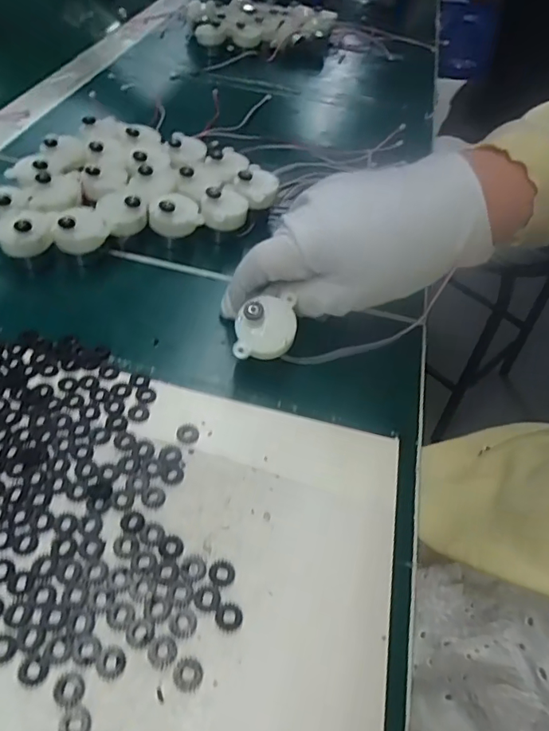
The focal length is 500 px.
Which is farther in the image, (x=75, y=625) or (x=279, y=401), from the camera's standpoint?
(x=279, y=401)

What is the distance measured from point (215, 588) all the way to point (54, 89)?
19.56 inches

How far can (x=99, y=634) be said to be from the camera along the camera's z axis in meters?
0.183

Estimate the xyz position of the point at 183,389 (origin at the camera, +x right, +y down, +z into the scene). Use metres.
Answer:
(-0.049, 0.013, 0.267)

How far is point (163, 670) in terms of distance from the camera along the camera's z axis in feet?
0.586

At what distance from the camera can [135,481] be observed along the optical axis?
0.227 metres

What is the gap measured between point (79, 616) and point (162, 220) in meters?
0.235

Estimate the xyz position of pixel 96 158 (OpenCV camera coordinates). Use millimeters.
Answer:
(-129, -149, 359)

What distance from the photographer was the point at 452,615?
0.277 meters

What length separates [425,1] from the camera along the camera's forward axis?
89.1 centimetres

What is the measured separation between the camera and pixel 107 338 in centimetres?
28.3

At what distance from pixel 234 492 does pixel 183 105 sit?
1.523 ft

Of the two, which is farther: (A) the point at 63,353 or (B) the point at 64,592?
(A) the point at 63,353

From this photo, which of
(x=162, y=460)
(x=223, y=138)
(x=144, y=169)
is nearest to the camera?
(x=162, y=460)

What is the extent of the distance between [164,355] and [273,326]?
0.211ft

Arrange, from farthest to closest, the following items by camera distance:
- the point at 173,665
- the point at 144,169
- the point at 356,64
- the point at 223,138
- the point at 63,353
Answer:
1. the point at 356,64
2. the point at 223,138
3. the point at 144,169
4. the point at 63,353
5. the point at 173,665

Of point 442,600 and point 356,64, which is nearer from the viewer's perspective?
point 442,600

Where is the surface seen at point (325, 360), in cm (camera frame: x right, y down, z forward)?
(2.8, -0.3, 28.8)

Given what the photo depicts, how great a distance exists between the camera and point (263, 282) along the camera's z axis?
0.277 meters

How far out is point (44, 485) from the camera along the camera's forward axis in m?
0.220

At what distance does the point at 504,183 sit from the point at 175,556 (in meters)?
0.240

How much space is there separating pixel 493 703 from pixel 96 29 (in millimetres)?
877

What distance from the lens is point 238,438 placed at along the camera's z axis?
25.0 cm
